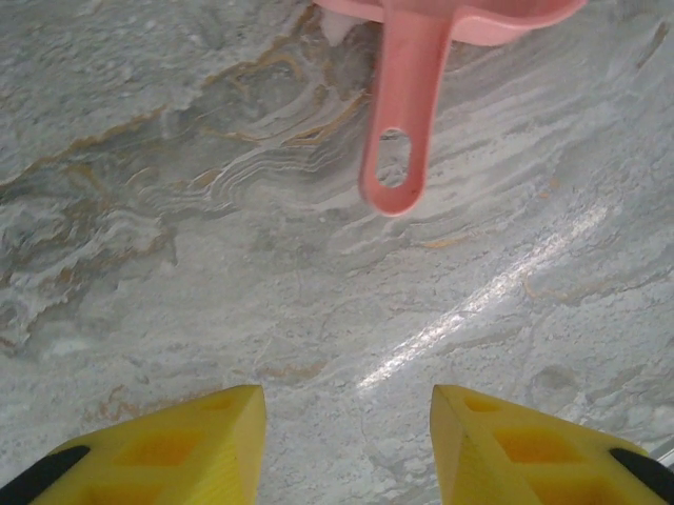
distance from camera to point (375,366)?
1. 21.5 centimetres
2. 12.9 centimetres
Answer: 1
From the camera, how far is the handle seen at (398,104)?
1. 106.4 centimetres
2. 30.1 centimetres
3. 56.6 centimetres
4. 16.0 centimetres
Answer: 4
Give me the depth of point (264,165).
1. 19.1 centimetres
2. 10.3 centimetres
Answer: 1
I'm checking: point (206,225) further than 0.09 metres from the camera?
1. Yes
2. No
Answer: 1
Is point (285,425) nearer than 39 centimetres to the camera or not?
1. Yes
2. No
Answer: 1
